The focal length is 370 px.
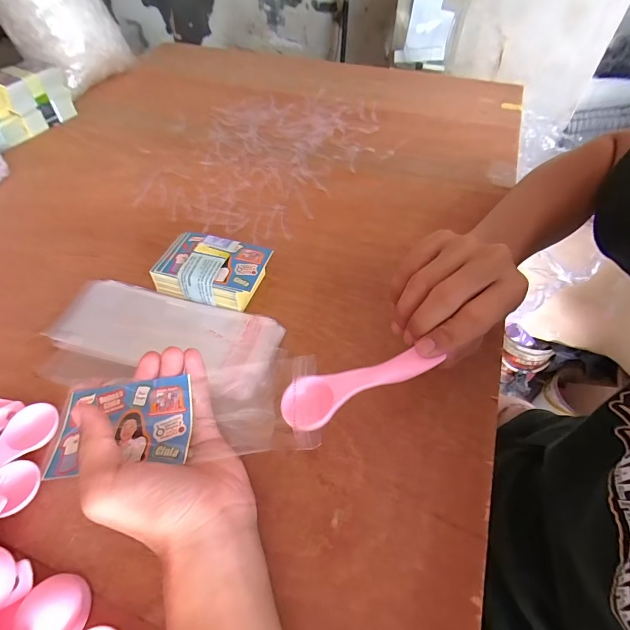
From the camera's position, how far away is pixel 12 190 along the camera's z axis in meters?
0.499

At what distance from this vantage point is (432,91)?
26.96 inches

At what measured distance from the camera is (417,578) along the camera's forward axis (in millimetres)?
223

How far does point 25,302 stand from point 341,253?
32.3 centimetres

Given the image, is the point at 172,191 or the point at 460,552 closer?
the point at 460,552

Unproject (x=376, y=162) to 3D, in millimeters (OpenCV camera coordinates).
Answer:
(89, -219, 526)

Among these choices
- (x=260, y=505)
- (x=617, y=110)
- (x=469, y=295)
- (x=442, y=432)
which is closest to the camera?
(x=469, y=295)

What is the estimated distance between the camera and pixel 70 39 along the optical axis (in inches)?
24.47

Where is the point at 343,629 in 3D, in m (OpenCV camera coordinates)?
(0.016, 0.179, 0.208)

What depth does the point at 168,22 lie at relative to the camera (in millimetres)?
1390

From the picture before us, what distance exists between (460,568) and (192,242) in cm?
34.3

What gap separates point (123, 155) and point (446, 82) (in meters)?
0.606

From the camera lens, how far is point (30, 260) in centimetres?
39.7

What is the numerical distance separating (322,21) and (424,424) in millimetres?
1314

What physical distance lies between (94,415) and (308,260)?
24.8 centimetres

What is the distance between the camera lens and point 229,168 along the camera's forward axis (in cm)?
51.5

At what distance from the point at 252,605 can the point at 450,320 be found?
0.187 meters

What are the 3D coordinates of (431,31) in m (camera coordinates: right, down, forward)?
(0.277, -0.672, 0.867)

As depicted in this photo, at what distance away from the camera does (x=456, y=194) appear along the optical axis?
0.475m

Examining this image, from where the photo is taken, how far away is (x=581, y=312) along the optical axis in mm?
1027

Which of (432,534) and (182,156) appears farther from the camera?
(182,156)

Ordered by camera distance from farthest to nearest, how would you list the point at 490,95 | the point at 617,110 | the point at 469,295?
1. the point at 617,110
2. the point at 490,95
3. the point at 469,295

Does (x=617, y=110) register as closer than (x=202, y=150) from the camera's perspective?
No
